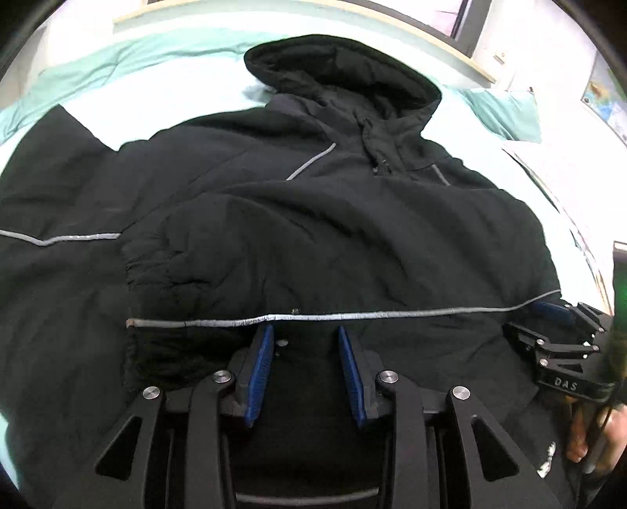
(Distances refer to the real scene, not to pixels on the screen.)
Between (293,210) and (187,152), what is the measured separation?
10.2cm

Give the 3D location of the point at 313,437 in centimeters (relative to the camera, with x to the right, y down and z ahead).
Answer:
(0.2, 7.1, 8.3)

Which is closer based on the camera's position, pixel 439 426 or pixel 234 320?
pixel 439 426

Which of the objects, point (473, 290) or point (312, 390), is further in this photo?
point (473, 290)

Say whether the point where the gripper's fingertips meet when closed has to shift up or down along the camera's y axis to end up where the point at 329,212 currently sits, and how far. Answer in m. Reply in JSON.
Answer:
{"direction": "up", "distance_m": 0.066}

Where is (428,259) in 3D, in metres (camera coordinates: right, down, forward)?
(0.074, -0.005, 0.139)

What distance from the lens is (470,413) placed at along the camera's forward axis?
51mm

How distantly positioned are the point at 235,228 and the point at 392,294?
0.093m

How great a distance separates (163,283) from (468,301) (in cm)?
18.4

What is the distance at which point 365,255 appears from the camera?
0.439 feet

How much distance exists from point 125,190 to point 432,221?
0.713 ft

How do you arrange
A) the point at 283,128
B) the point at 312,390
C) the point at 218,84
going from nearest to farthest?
the point at 312,390
the point at 283,128
the point at 218,84

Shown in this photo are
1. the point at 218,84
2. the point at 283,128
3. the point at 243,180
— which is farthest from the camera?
the point at 218,84

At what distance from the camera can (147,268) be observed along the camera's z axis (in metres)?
0.101

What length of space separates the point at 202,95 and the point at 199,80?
8.8 centimetres

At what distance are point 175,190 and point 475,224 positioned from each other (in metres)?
0.219

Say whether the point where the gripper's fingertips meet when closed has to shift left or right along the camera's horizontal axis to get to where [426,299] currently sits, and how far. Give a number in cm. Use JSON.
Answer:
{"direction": "right", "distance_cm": 7.0}

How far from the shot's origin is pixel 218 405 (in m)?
0.058

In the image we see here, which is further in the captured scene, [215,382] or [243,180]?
[243,180]

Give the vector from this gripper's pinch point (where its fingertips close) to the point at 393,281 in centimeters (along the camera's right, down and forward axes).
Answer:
(4.8, -2.7, 0.2)

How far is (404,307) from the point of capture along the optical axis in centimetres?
13.0

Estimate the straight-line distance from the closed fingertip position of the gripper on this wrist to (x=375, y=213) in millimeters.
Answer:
78

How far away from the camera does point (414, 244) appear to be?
140 millimetres

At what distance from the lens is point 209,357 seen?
103 millimetres

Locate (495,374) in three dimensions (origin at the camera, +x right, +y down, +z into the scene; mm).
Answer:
(135, 77, 124)

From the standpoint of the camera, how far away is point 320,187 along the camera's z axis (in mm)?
137

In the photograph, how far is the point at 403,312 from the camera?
12.9 centimetres
